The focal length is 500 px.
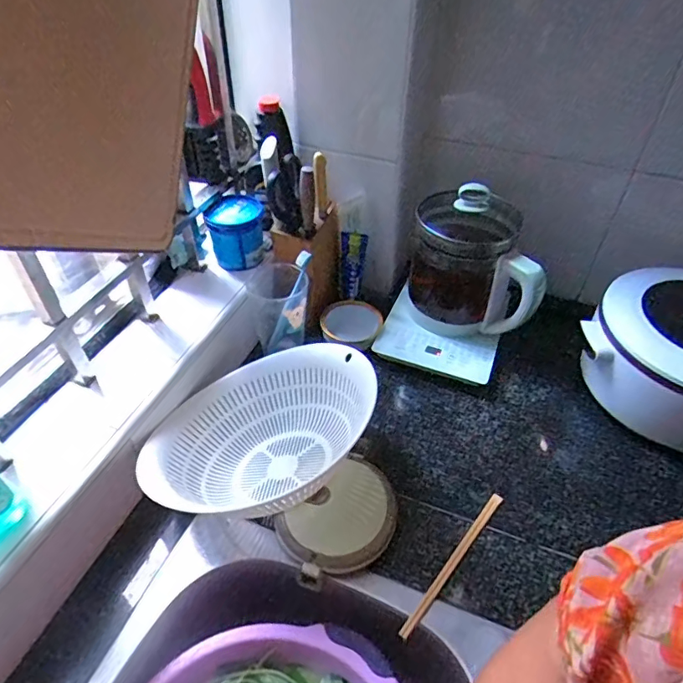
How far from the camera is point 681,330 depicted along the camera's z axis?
2.318 ft

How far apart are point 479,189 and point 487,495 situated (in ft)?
1.356

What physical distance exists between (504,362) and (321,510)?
14.63 inches

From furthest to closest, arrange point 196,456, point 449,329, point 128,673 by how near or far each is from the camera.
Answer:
point 449,329 > point 196,456 > point 128,673

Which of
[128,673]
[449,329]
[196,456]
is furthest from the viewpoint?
[449,329]

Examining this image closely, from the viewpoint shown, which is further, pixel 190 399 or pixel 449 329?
pixel 449 329

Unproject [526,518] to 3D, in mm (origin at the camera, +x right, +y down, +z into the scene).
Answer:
(231, 221, 623)

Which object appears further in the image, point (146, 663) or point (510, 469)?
point (510, 469)

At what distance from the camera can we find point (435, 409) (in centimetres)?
73.6

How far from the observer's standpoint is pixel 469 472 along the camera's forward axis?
2.176ft

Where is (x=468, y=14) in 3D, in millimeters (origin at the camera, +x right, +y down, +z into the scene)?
(112, -289, 442)

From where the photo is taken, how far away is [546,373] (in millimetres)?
760

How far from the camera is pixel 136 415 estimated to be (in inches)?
23.31

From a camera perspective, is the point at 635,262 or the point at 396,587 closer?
the point at 396,587

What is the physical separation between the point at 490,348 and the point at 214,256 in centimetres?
45.1

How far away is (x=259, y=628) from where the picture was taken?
1.809ft

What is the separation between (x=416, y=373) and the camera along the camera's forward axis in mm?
776

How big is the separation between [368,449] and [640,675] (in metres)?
0.416

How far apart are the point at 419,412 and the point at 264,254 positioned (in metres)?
0.335

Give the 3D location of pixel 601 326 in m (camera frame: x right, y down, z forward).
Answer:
(0.370, -0.021, 0.710)

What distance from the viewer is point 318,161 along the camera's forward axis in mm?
673

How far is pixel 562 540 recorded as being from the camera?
0.605 meters

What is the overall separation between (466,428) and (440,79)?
0.453 metres
